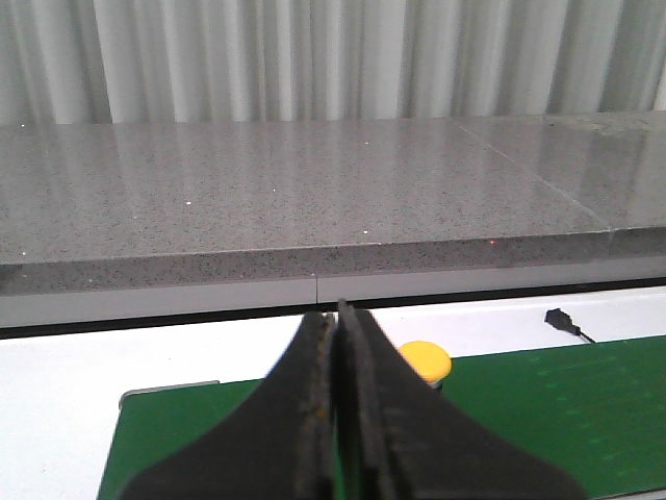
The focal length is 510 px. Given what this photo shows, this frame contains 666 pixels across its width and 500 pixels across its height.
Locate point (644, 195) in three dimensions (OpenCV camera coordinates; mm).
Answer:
(459, -46, 759)

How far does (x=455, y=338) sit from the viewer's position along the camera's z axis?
599mm

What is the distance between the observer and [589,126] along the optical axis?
112.5cm

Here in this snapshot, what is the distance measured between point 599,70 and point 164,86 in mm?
970

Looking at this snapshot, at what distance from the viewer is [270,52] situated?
1.07 meters

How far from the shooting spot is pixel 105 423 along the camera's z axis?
478 mm

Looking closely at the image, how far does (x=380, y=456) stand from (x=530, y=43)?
1241 mm

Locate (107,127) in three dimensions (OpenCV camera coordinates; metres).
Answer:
(-0.470, -0.206, 1.069)

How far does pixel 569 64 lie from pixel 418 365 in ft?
3.57

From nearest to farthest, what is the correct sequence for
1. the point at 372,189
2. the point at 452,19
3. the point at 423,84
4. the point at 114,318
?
the point at 114,318
the point at 372,189
the point at 452,19
the point at 423,84

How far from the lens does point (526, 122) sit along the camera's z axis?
1.15 meters

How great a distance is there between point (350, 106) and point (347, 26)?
171 mm

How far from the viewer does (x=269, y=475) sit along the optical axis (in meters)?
0.06

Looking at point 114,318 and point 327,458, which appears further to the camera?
point 114,318

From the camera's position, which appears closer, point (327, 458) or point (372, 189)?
point (327, 458)

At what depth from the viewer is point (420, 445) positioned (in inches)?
2.61

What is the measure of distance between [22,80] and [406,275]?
35.73 inches

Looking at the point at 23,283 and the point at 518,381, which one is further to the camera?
the point at 23,283

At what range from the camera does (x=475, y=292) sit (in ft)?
2.24

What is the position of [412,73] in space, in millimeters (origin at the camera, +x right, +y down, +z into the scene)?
(176, -342, 1142)

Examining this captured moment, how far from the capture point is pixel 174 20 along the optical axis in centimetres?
100.0

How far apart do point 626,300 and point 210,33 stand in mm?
877

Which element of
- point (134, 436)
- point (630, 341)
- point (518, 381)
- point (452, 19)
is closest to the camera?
point (134, 436)
